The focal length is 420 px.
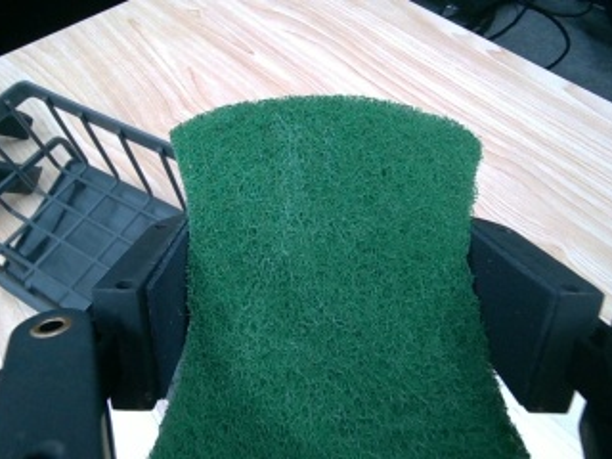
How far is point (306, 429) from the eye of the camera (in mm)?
71

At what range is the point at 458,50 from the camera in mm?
393

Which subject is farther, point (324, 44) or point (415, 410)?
point (324, 44)

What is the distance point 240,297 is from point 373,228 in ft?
0.092

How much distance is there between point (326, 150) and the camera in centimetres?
8.1

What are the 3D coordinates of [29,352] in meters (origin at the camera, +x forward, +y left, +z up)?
(0.057, 0.039, -0.017)

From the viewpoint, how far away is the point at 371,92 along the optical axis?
0.362m

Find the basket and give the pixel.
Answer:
(29, 190)

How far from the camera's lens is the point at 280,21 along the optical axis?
41.9cm

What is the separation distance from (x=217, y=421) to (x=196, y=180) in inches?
1.75

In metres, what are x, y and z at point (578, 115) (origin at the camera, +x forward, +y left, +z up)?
(0.346, -0.223, 0.093)

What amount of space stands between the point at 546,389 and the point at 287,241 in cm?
5.1

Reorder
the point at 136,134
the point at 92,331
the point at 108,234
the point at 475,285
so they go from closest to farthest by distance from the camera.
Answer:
the point at 92,331, the point at 475,285, the point at 136,134, the point at 108,234

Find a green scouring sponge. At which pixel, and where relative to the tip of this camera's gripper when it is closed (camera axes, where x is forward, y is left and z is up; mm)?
[327,287], offset (-36, 1, -4)

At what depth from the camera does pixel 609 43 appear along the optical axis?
57.51 inches

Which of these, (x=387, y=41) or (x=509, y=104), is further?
(x=387, y=41)

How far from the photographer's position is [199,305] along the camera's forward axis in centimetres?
8.0

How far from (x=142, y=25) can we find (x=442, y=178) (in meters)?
0.431

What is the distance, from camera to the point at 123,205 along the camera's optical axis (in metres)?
0.253
